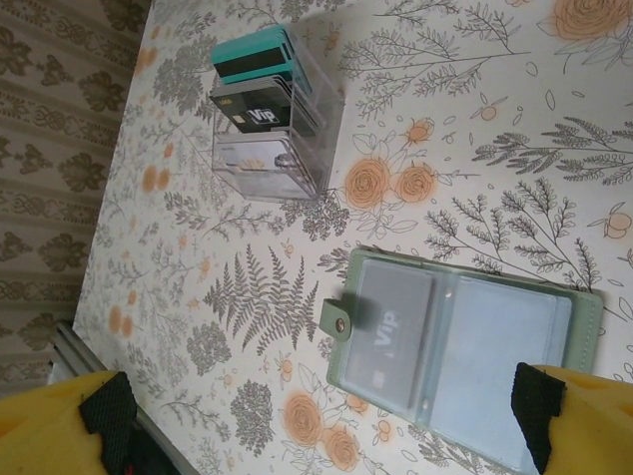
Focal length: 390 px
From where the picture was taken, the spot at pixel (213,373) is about 39.0 centimetres away.
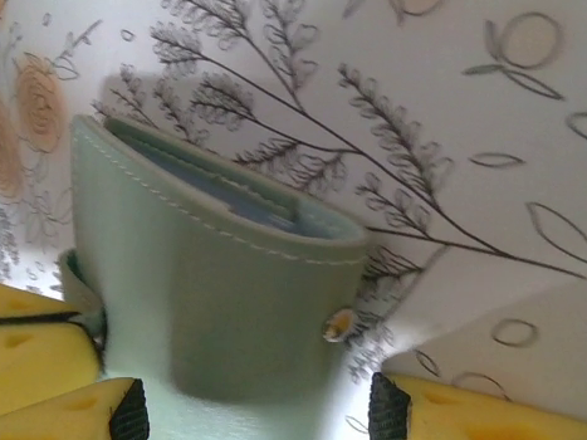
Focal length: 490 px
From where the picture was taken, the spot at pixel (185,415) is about 10.3 centimetres away.
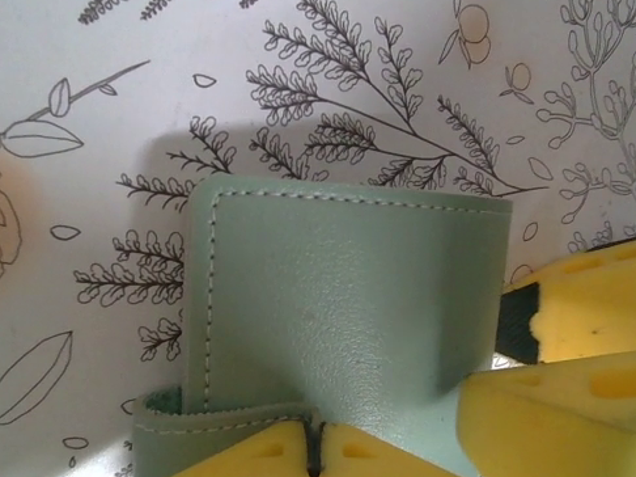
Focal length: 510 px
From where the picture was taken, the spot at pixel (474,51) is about 12.7 centimetres away.
